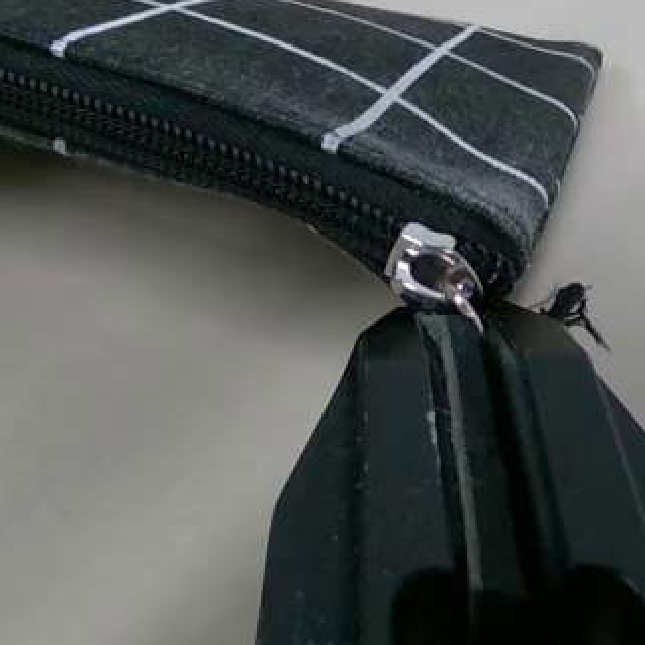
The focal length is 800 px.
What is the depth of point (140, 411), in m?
0.13
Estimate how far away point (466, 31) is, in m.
0.17
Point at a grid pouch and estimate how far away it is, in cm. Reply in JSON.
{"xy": [360, 120], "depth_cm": 10.9}
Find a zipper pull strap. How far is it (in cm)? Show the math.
Location: (429, 271)
Edge pixels: (390, 253), (482, 290)
Apparent span = sqrt((482 - 390)^2 + (290 - 253)^2) = 99 px
True span: about 1.1 cm
Distance from the camera = focal length * true span / apparent span = 800 * 1.1 / 99 = 8.9 cm
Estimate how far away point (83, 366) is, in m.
0.14
